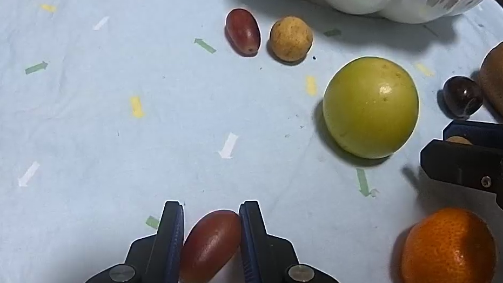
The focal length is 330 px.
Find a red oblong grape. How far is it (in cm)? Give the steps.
Pixel: (209, 247)
Endpoints: (190, 230), (226, 264)
Size in the image = sqrt((226 - 190)**2 + (264 - 230)**2) = 50 px
Real size ~ 1.7 cm
Distance from the camera = focal length * real size / size in the image = 330 * 1.7 / 50 = 11.2 cm
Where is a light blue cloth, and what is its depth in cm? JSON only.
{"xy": [85, 95], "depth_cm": 16.6}
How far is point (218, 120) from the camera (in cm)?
16.2
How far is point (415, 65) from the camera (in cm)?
19.8
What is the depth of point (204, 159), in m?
0.149
